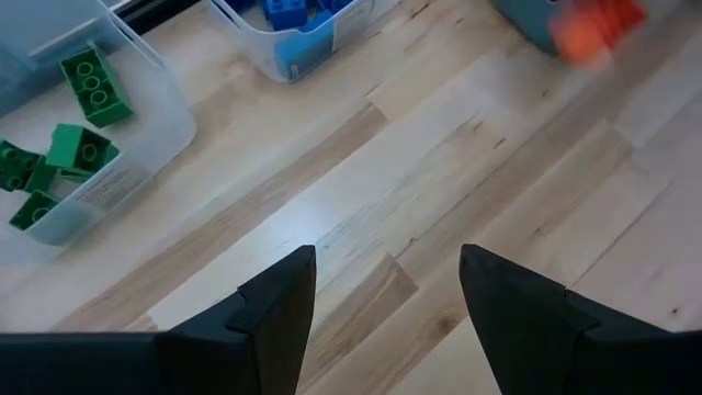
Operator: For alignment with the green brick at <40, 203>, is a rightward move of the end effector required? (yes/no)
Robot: no
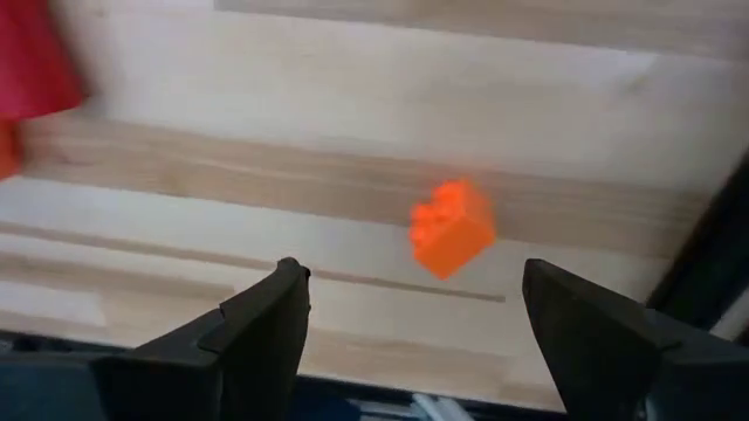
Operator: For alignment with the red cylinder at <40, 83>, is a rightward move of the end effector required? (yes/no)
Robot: no
